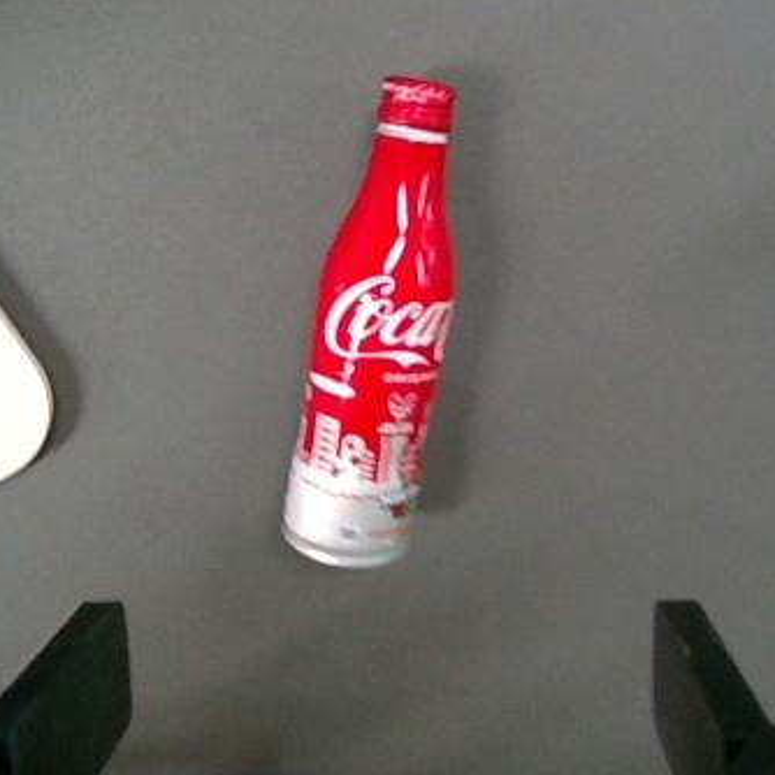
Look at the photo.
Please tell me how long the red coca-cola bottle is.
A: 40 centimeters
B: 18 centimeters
B: 18 centimeters

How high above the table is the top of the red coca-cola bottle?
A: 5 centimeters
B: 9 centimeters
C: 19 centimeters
A: 5 centimeters

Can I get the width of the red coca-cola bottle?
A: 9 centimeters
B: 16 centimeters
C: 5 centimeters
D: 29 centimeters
C: 5 centimeters

